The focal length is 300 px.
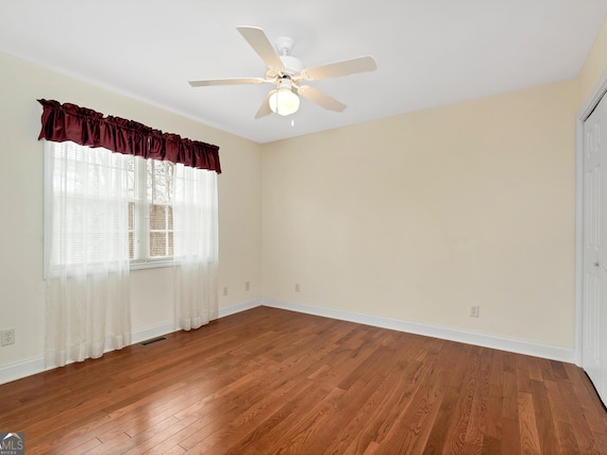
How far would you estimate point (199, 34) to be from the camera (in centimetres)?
216

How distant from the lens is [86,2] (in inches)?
72.8

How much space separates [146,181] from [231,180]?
1.29m

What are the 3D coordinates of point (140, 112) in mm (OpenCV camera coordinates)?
(-1799, -1275, 3282)

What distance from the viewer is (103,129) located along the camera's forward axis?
286 centimetres

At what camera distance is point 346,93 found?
3113 millimetres

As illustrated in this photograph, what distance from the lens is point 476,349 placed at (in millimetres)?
3163

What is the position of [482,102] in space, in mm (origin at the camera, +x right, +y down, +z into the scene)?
(1915, -1342, 3279)

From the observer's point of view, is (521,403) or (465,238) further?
(465,238)

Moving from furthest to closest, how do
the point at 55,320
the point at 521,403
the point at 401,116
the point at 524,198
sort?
the point at 401,116
the point at 524,198
the point at 55,320
the point at 521,403

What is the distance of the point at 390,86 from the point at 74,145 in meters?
3.03

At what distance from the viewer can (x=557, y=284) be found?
293 centimetres

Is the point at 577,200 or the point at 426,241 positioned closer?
the point at 577,200

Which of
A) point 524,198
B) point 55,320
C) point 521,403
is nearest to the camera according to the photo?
point 521,403

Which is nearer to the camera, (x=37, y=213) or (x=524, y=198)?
(x=37, y=213)

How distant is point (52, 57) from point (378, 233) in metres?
3.70

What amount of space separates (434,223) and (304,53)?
2.32m

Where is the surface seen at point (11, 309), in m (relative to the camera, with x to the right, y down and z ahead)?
(-2.38, 0.67, 2.39)

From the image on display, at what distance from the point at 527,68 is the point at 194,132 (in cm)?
358

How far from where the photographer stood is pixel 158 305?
3.48 meters

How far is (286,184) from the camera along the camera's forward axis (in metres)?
4.73

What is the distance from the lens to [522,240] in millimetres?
3082

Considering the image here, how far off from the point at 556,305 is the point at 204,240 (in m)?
3.87
